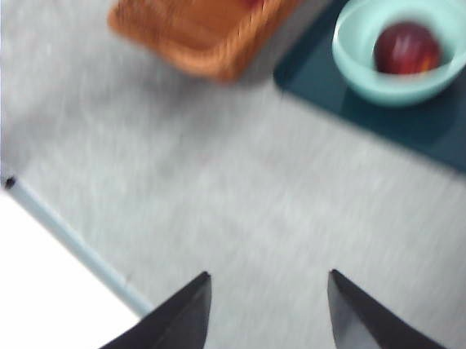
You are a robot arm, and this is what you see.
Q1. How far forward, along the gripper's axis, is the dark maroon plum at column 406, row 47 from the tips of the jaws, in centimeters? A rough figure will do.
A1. 25 centimeters.

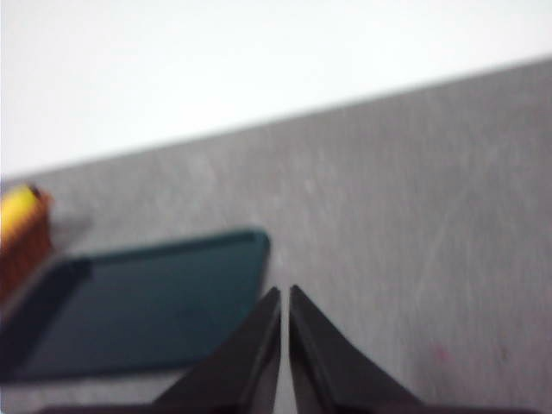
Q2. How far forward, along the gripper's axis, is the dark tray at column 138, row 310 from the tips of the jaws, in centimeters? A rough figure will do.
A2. 20 centimeters.

